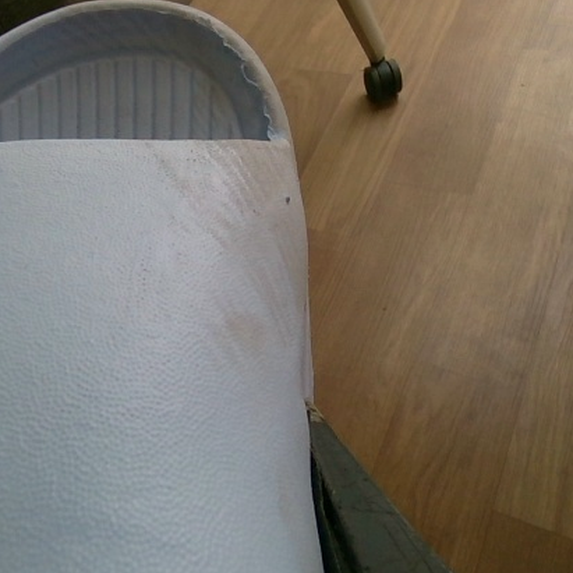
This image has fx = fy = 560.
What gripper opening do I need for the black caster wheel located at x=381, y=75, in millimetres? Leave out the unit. 47
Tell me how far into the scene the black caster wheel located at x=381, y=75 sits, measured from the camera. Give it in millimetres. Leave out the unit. 731
